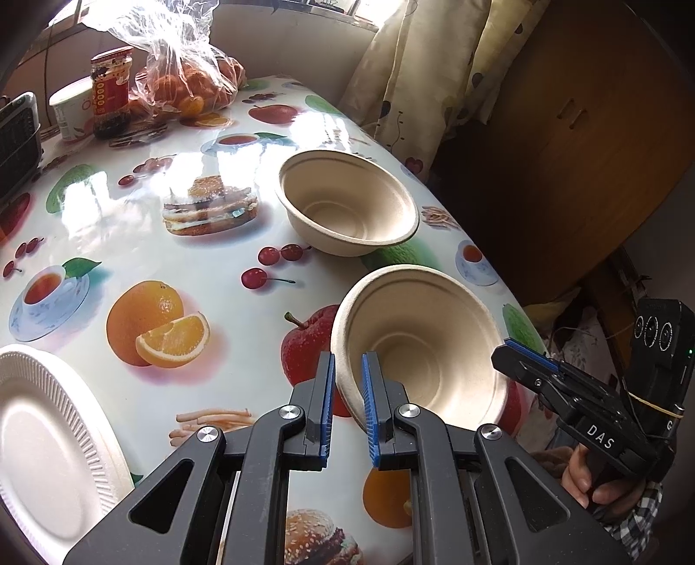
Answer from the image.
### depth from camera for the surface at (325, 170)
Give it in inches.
~9.7 in

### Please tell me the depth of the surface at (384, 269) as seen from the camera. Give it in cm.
~17.3 cm

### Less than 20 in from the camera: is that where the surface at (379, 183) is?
yes

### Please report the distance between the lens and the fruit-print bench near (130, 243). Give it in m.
~0.168 m

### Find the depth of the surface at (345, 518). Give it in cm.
~12.6 cm

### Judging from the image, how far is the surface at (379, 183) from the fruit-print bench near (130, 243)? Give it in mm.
~243 mm

